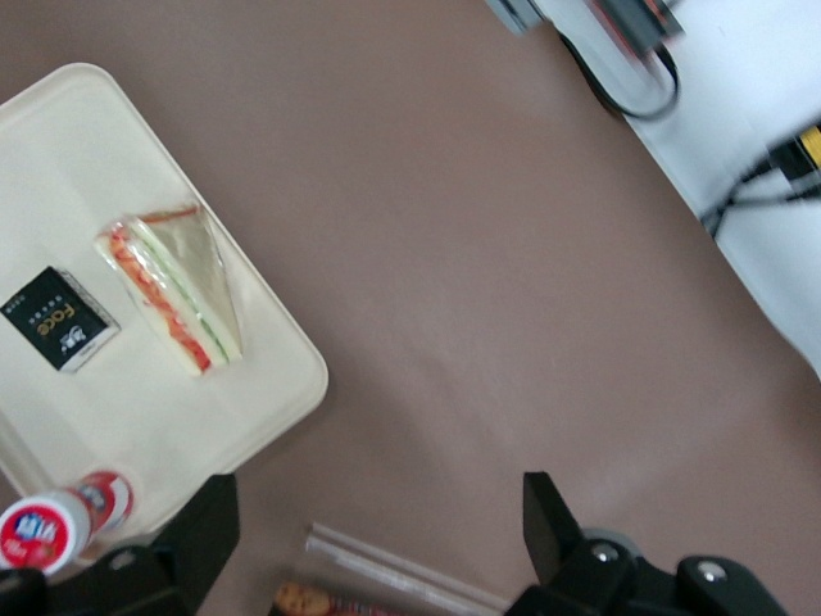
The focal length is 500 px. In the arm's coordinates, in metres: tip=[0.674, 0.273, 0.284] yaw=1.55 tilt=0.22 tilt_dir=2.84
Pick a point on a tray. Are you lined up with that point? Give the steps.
Tray: pixel (84, 163)
Spot straight below the gripper: (388, 395)
Gap right in the picture ≈ -0.270 m
Gap up in the picture ≈ 0.212 m
Picture right, in the arm's axes = (cos(yaw), sin(yaw)) = (cos(1.55), sin(1.55)) = (0.021, 1.000)
Picture up, in the arm's axes = (-sin(yaw), cos(yaw)) = (-1.000, 0.021)
Move = gap right × picture right + gap up × picture up = -0.270 × (0.021, 1.000) + 0.212 × (-1.000, 0.021) = (-0.218, -0.266) m
New position = tip + move = (0.674, 0.273) + (-0.218, -0.266) = (0.456, 0.007) m
Length of the move = √((-0.218)² + (-0.266)²) = 0.344 m
Lined up (within 0.02 m)? 0.344 ≥ 0.02, so no
